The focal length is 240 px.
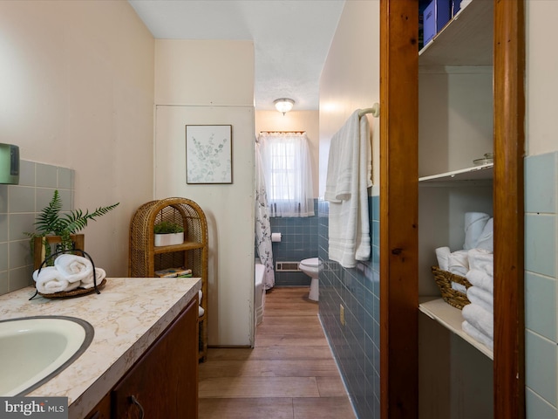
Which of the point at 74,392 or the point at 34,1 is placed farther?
the point at 34,1

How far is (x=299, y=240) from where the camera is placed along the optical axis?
11.0 feet

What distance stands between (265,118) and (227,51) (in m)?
1.45

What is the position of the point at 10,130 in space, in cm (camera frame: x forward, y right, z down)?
(85, -97, -28)

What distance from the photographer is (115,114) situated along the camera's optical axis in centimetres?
143

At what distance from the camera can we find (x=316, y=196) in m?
3.39

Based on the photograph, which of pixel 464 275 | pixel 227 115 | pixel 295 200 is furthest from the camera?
pixel 295 200

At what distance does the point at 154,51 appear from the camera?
1.90 metres

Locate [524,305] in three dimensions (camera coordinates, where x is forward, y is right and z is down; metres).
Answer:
(0.46, 0.47, 0.18)

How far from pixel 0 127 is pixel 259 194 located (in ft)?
7.05

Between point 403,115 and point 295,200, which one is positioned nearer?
point 403,115

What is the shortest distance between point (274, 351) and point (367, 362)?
93 cm

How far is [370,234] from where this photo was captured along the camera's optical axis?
1133 millimetres

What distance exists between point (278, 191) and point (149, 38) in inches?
82.0

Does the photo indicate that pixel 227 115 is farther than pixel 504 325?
Yes

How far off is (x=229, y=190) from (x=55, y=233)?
3.70ft

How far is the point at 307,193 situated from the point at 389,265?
7.95 feet

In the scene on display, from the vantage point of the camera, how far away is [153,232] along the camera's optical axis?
1.49 meters

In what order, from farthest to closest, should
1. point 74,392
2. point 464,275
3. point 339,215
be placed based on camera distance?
point 339,215, point 464,275, point 74,392

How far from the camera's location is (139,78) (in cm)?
169

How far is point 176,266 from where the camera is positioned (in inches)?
74.4

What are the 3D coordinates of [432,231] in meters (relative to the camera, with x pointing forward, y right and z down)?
(0.96, 0.62, 0.09)

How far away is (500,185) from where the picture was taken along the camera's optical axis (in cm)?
49
